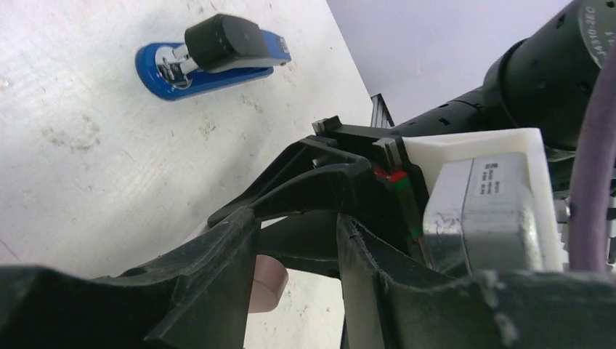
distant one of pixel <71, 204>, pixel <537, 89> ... pixel <71, 204>
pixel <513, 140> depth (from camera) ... 8.9 centimetres
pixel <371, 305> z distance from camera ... 6.9 centimetres
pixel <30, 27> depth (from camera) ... 14.7 centimetres
